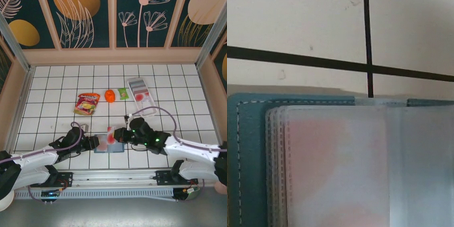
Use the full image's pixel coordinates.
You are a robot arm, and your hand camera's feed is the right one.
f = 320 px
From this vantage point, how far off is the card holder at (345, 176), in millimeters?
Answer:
About 120 millimeters from the camera.
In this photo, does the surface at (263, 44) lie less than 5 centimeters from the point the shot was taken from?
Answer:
no
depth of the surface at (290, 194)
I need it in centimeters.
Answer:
I'd estimate 10.1 centimeters.
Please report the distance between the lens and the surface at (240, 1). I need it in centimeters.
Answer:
10.5 centimeters, roughly.
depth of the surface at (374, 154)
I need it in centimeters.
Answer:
Looks like 13.4 centimeters.
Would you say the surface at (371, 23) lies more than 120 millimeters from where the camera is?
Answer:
yes
